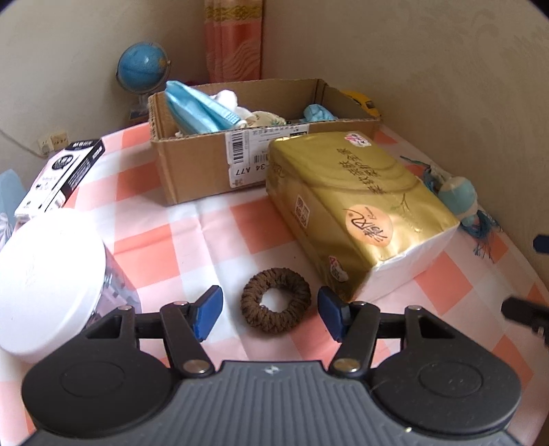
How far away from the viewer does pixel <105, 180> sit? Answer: 256 mm
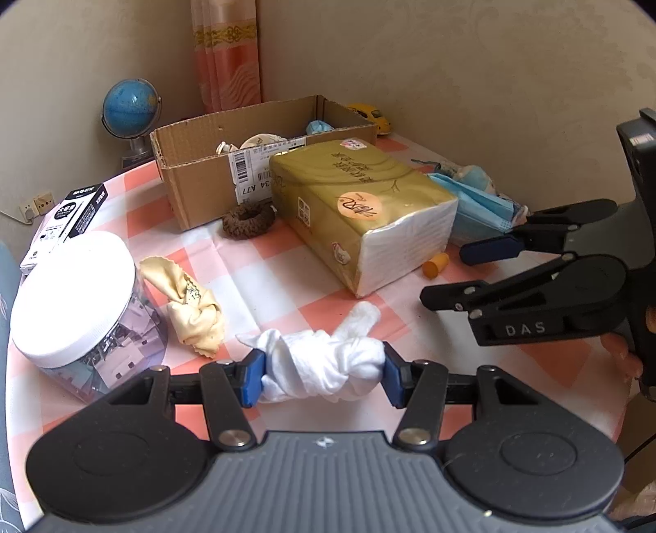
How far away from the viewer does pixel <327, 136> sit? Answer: 276 mm
